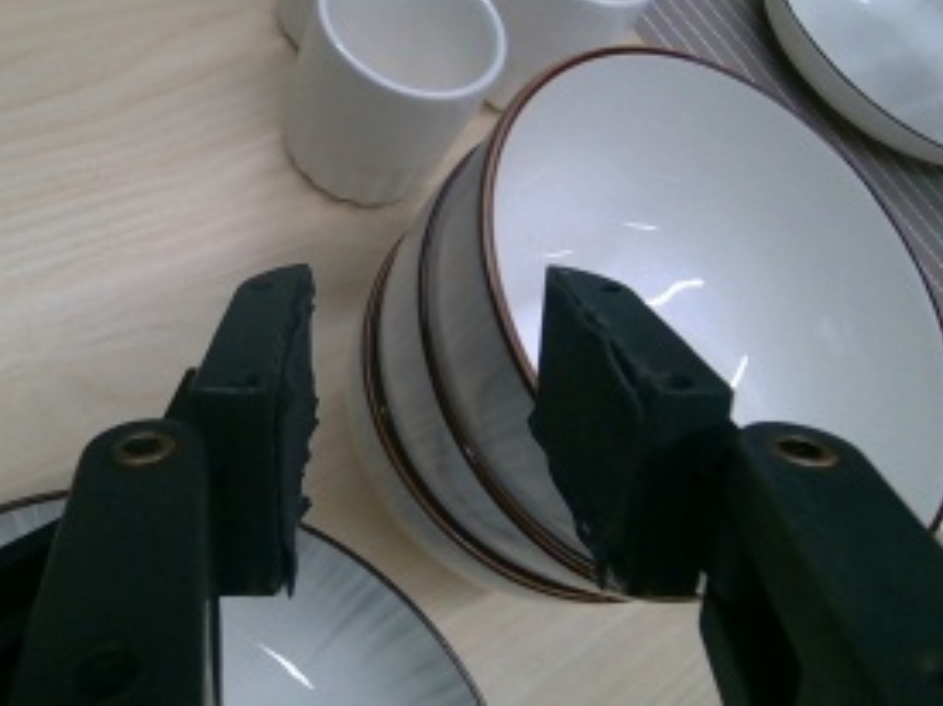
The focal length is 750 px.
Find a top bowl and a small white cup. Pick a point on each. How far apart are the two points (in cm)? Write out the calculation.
Top bowl: pixel (903, 39), depth ≈ 44.6 cm
Small white cup: pixel (399, 63), depth ≈ 27.7 cm
Difference across the image ≈ 32.0 cm
Depth difference = 44.6 − 27.7 = 16.9 cm
Distance = √(difference across the image² + depth difference²) = √(32.0² + 16.9²) = 36.2 cm
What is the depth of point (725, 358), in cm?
19.2
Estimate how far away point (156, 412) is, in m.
0.226
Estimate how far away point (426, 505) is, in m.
0.171
